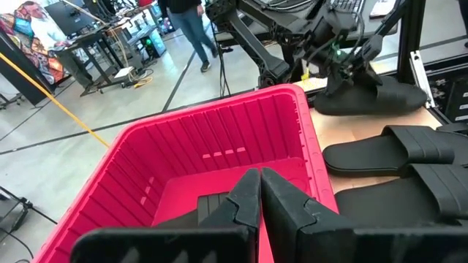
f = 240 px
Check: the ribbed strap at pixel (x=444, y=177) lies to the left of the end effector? No.
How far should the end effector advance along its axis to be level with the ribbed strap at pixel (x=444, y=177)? The approach depth from the fingertips to the ribbed strap at pixel (x=444, y=177) is about 0.249 metres.
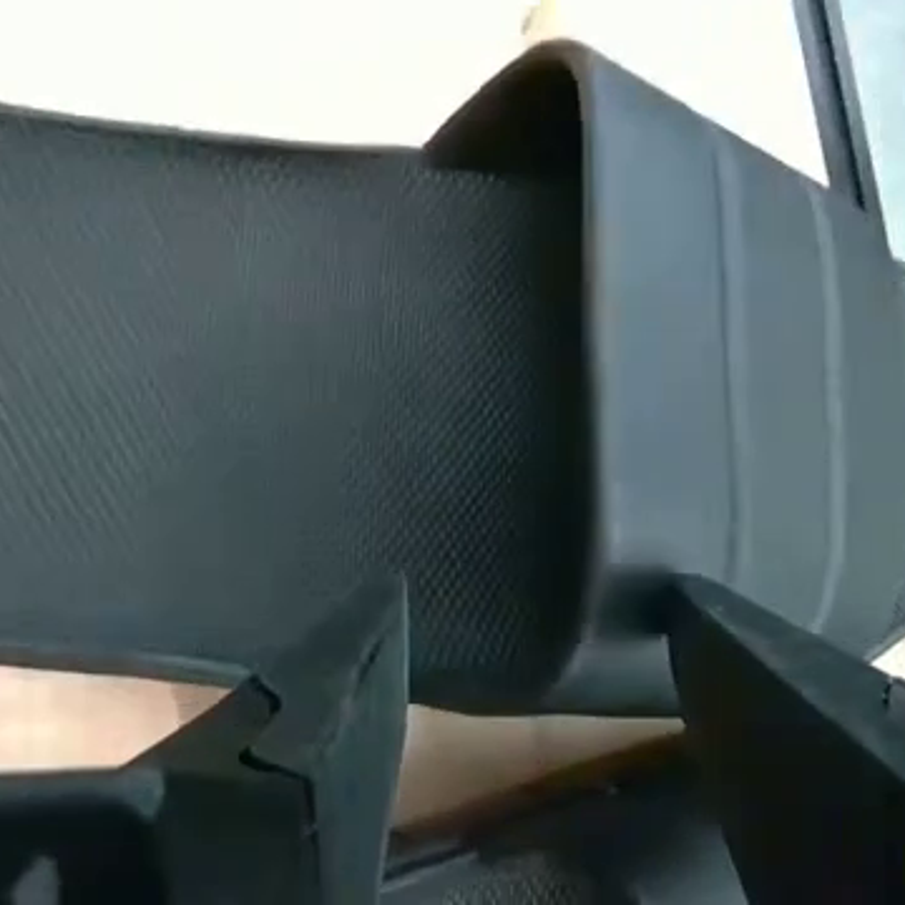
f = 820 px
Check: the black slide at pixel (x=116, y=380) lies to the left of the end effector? Yes.
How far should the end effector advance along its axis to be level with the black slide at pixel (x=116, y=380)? The approach depth from the fingertips to the black slide at pixel (x=116, y=380) is about 0.031 metres.
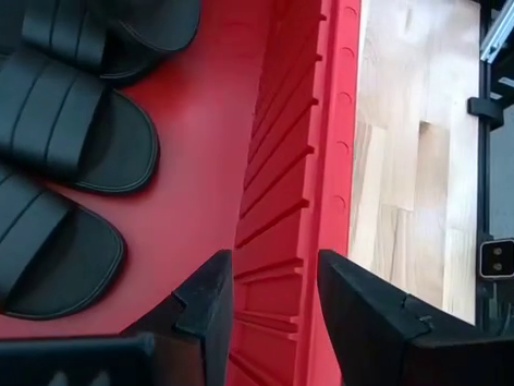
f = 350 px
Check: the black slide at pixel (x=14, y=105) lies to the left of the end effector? Yes.
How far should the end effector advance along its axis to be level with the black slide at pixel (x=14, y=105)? The approach depth from the fingertips to the black slide at pixel (x=14, y=105) is about 0.208 metres.
